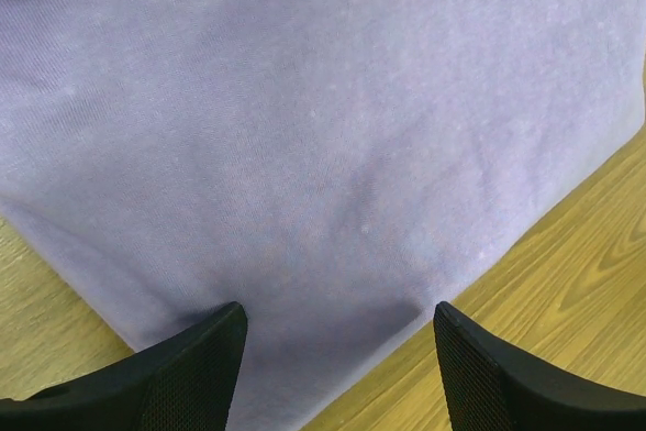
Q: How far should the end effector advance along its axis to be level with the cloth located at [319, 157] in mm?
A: 36 mm
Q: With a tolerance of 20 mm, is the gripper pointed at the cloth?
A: no
